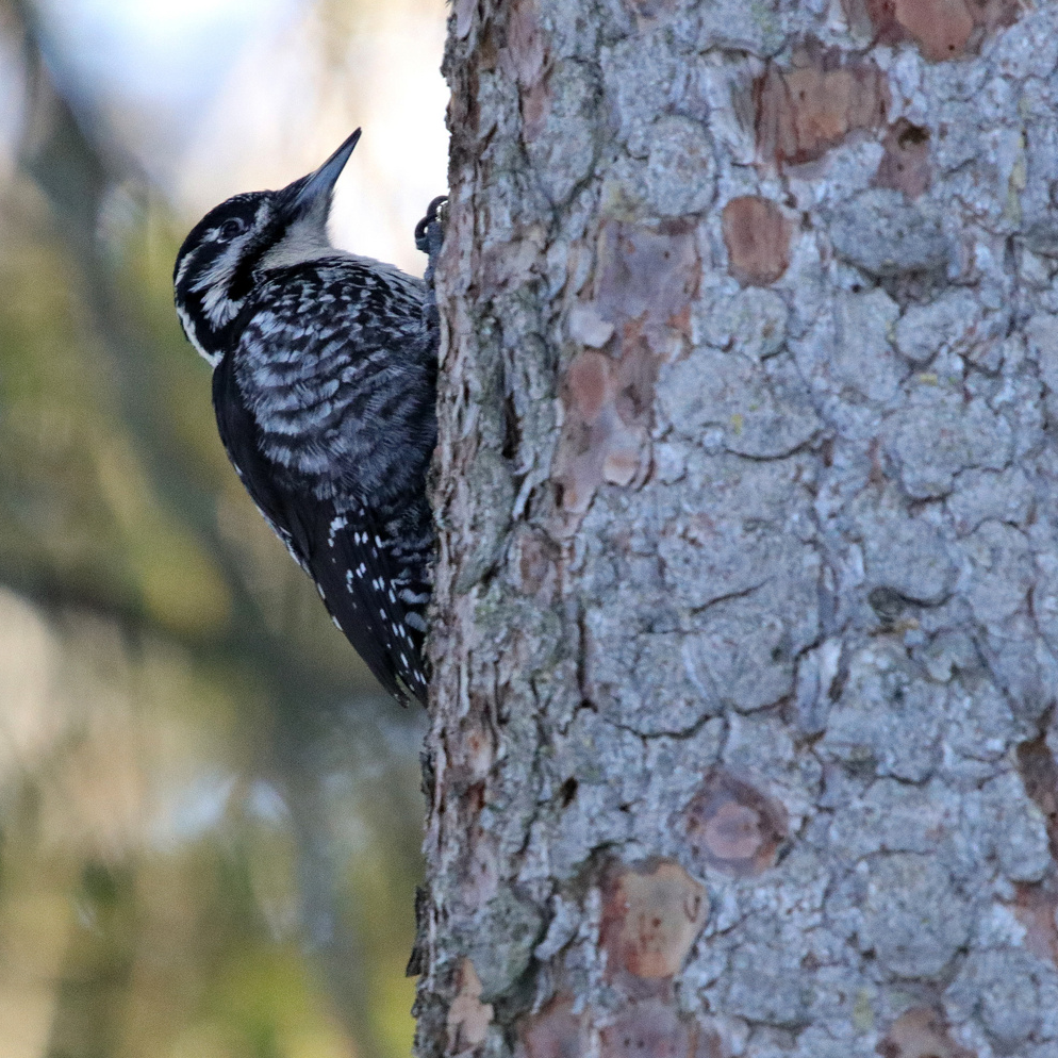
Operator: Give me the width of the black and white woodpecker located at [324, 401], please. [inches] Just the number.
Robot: 2.3
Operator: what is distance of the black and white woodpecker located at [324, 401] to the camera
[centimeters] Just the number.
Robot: 64.9
